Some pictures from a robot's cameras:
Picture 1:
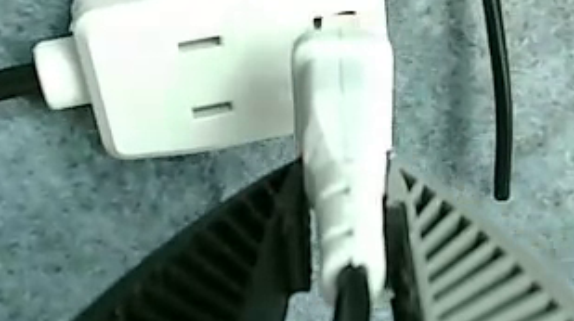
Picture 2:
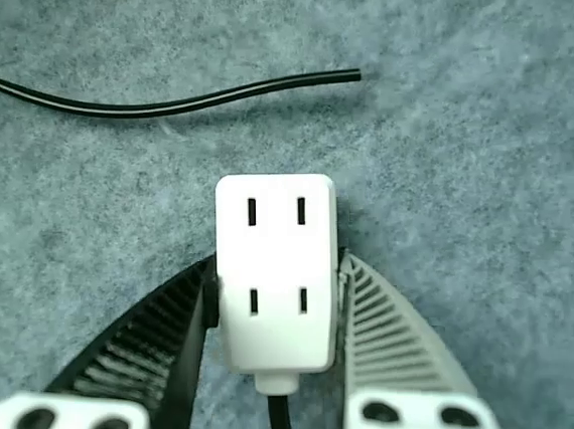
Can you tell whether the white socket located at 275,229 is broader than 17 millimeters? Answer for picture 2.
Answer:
yes
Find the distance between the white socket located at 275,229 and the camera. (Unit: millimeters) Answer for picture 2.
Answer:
114 millimeters
